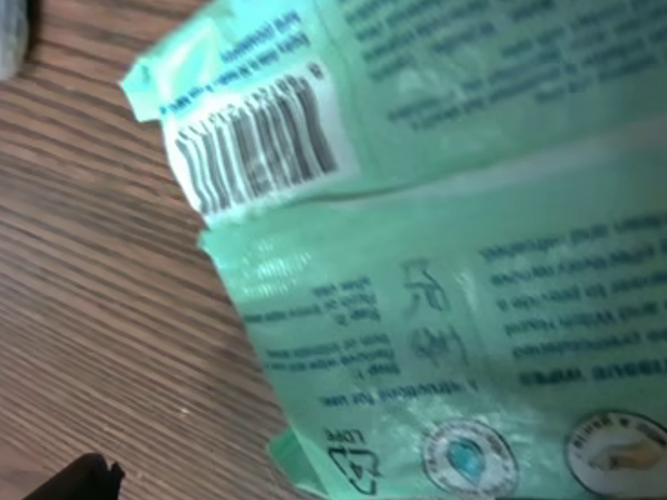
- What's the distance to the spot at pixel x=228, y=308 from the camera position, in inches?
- Approximately 4.6 in.
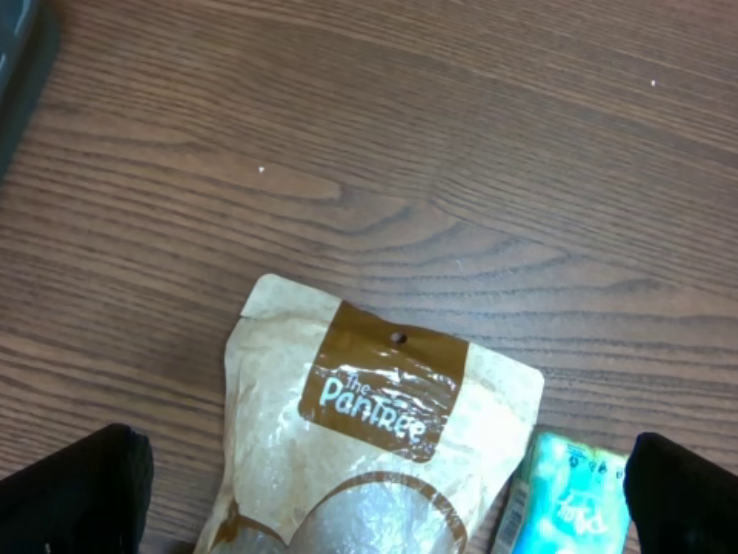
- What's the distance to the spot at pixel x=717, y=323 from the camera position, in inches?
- Approximately 10.8 in.
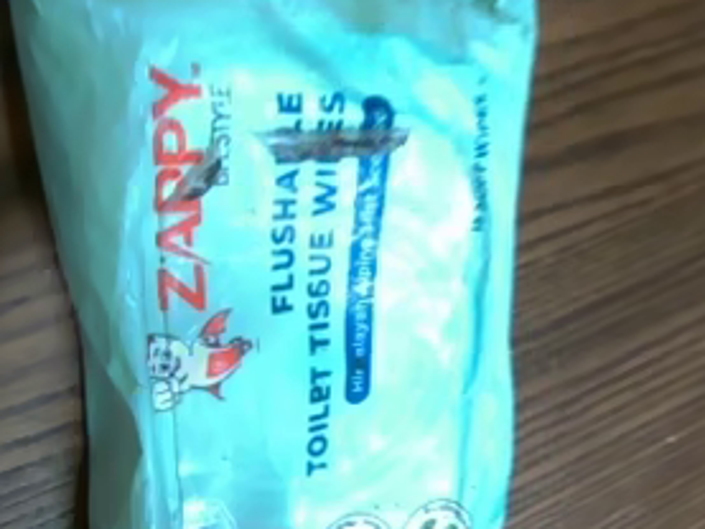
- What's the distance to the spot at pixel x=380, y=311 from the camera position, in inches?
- Approximately 5.1 in.
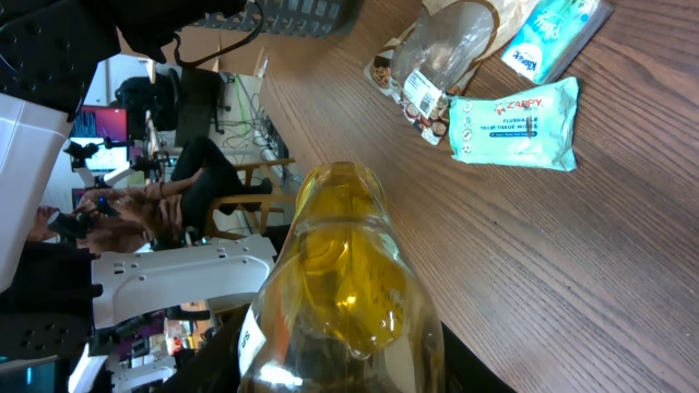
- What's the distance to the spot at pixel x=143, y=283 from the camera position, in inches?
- Approximately 14.7 in.
